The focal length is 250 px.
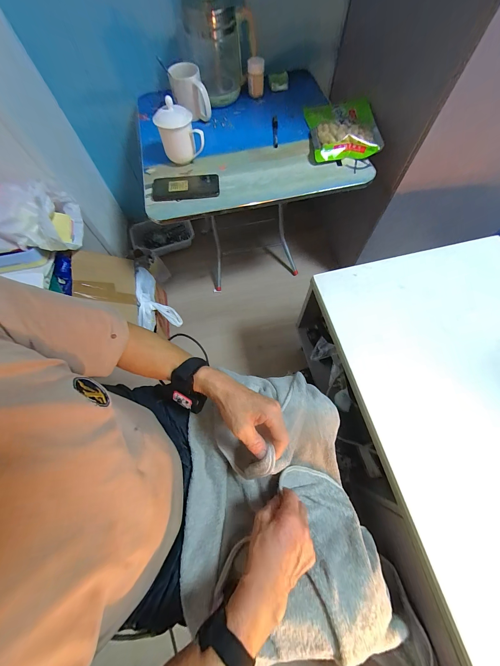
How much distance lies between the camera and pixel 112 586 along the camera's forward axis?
9.27 inches

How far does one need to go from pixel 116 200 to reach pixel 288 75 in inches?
31.69

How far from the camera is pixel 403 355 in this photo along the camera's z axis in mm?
618

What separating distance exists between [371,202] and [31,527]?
113.2 cm

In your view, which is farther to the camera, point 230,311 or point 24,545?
point 230,311

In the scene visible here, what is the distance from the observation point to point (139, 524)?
27.1 cm

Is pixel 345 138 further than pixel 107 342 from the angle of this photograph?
Yes

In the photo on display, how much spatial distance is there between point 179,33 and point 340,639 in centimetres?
121.4

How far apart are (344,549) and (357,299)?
0.491 metres

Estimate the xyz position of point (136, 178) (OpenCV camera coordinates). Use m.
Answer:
(-0.454, -0.618, 0.980)

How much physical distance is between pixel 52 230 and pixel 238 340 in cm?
65.7

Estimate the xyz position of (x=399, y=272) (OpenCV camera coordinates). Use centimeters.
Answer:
(35.4, -14.4, 58.2)

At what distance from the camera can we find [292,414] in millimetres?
435

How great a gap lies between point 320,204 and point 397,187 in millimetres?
310

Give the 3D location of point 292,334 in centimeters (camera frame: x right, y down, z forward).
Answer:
(16.9, 0.7, 97.4)

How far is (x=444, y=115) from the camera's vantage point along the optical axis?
52.4cm

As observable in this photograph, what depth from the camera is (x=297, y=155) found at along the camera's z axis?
0.651 meters

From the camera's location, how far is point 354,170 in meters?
0.629

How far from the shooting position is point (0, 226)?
0.610 metres

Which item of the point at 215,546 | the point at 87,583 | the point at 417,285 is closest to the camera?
the point at 87,583

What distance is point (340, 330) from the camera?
63.5 centimetres

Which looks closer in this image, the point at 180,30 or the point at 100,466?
the point at 100,466

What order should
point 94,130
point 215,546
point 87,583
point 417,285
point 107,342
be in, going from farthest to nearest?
point 94,130, point 417,285, point 215,546, point 107,342, point 87,583
